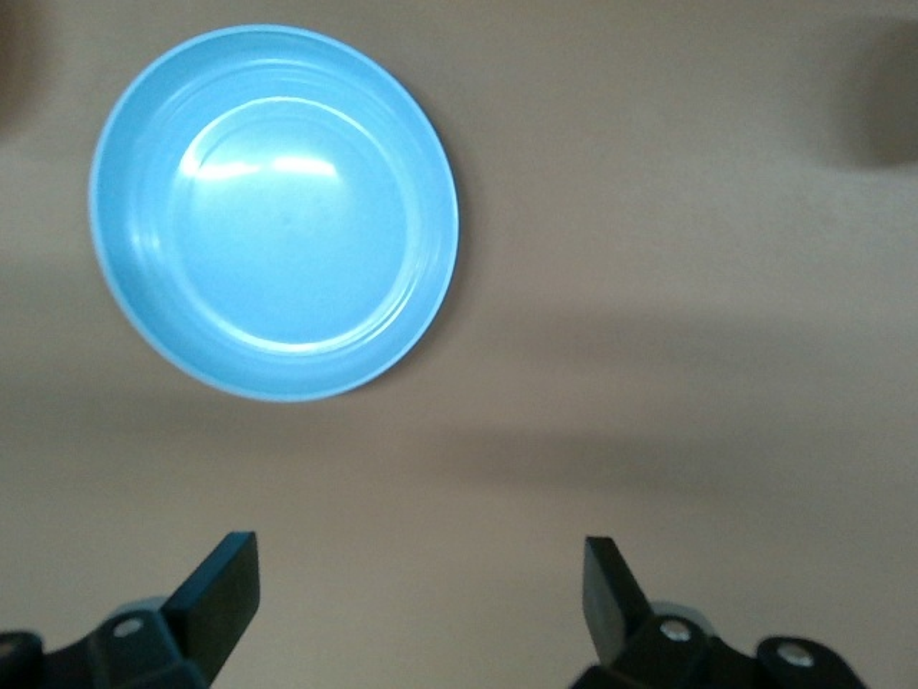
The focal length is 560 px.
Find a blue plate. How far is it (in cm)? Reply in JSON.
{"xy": [276, 218], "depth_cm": 31.7}
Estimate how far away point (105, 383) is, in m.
0.344
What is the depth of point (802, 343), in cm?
34.2
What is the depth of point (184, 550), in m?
0.370
